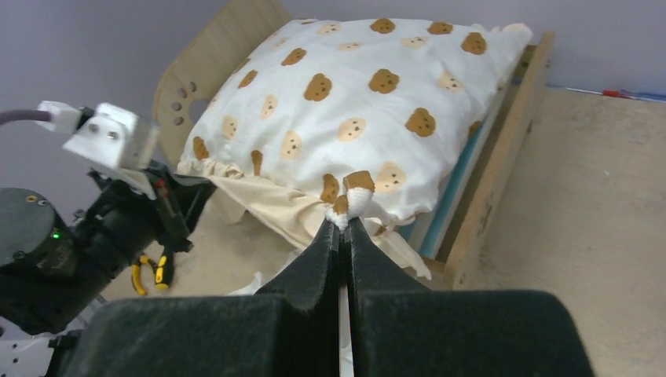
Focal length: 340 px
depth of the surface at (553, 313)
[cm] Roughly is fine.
Roughly 4 cm.
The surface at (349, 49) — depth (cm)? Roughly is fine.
It's 49 cm away.
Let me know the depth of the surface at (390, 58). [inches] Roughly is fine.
The surface at (390, 58) sits about 18 in away.
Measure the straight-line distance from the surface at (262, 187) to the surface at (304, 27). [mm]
About 291 mm.
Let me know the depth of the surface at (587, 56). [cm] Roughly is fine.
Somewhere near 52 cm.
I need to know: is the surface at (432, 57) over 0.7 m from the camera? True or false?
False
